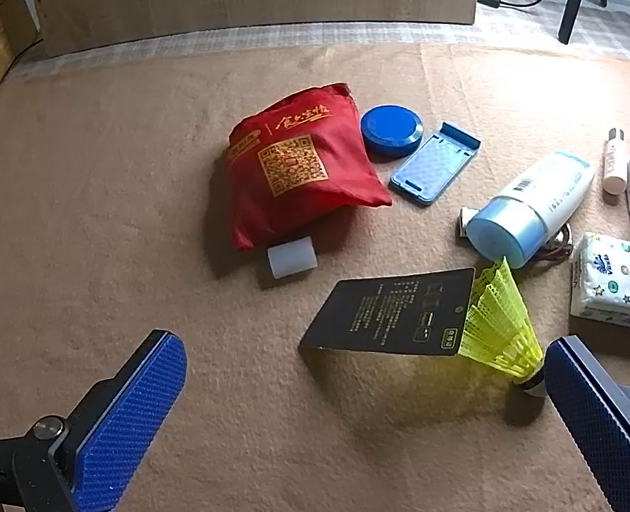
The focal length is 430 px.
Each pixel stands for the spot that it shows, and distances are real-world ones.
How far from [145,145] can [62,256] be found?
0.120 metres

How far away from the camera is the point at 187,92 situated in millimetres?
384

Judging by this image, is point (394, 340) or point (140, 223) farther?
point (140, 223)

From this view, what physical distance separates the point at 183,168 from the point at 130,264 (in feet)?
0.294

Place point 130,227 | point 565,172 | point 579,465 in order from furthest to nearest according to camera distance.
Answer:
point 130,227 > point 565,172 > point 579,465

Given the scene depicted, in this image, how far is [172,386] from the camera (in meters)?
0.105

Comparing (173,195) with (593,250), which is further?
(173,195)

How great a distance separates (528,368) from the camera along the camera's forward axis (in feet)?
0.687

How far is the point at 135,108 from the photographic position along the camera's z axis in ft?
1.241

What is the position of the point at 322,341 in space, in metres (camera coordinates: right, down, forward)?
(0.004, 0.049, 0.244)

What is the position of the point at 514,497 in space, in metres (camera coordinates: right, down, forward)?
(0.103, 0.136, 0.194)

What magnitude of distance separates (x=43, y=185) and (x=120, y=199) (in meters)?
0.098

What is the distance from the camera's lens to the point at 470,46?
39.0 centimetres

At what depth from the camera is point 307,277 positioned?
27.6 centimetres

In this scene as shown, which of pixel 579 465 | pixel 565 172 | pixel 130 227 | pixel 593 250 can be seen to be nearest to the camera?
pixel 579 465

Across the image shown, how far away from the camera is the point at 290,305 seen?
0.267 m

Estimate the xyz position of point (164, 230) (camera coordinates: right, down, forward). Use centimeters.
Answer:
(-11.0, -1.6, 30.3)

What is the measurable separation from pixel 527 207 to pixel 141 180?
11.19 inches

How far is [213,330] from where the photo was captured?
26.2 centimetres

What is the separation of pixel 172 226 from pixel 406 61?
267mm

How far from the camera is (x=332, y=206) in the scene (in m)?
0.267

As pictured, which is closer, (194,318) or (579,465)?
(579,465)
